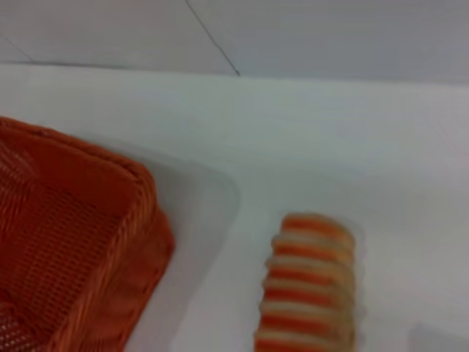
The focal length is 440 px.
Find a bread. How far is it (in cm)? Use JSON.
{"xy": [311, 287], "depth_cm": 28.8}
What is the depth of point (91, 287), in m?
0.296
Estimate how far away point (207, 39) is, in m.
0.438
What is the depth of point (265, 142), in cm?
41.3
